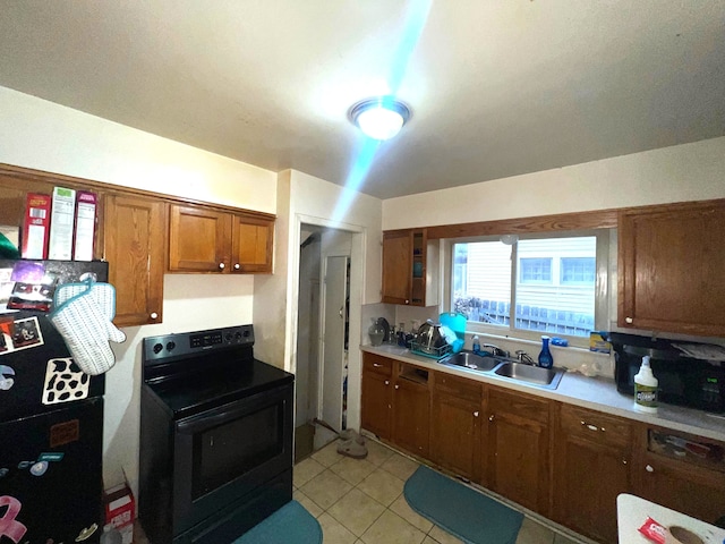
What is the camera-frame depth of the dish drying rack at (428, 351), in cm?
259.4
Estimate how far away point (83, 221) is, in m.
1.423
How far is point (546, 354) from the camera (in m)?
2.320
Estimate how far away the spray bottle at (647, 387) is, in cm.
162.1
